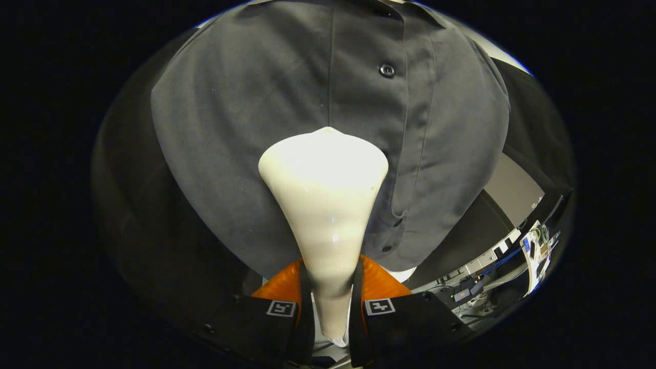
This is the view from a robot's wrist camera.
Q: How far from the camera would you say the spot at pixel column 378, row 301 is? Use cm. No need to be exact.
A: 7 centimetres.
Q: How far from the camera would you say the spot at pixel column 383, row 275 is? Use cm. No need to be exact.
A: 10 centimetres.
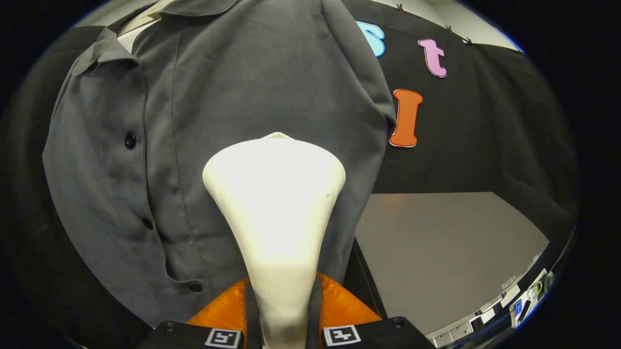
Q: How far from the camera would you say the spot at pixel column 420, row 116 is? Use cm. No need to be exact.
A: 89 centimetres.
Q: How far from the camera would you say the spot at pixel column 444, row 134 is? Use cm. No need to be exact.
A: 94 centimetres.
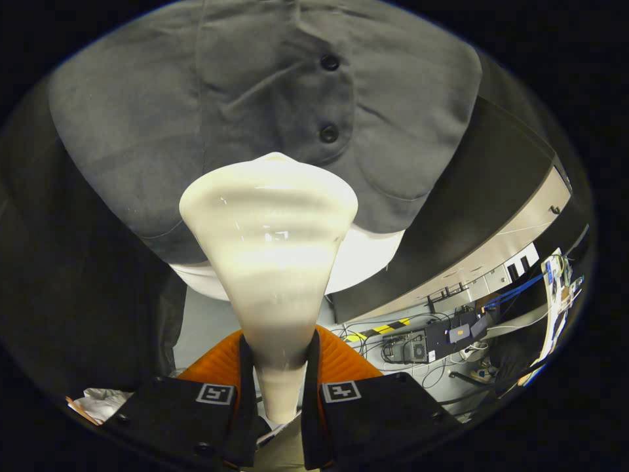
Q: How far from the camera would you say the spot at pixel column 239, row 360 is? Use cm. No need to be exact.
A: 9 centimetres.
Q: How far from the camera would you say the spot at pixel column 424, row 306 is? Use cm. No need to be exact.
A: 113 centimetres.
